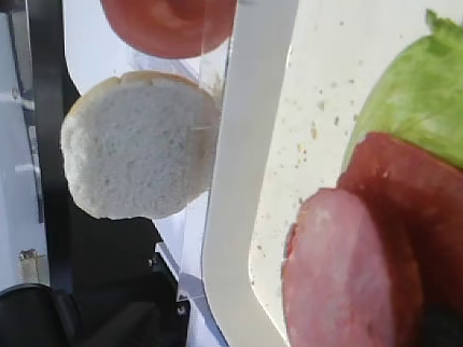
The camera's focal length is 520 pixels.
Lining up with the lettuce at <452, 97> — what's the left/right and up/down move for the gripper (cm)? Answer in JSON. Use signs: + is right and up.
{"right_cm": 4.1, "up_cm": 4.3}
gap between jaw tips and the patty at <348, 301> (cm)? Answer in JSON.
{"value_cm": 1.3}
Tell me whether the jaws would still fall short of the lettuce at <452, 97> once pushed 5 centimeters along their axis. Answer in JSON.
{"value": false}
